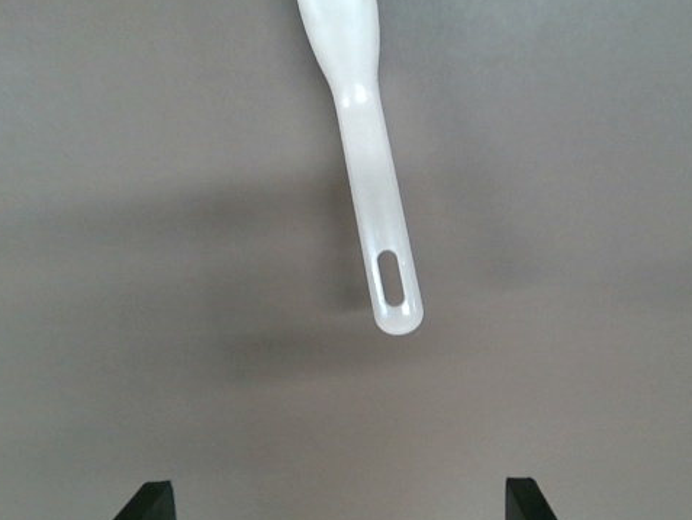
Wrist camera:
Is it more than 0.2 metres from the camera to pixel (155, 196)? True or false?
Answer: true
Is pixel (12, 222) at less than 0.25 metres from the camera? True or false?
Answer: false
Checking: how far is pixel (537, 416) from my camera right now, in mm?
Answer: 374
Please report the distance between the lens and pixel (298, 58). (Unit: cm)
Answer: 32.5
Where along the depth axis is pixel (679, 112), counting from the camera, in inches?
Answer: 12.3
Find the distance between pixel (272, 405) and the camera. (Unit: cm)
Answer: 39.0
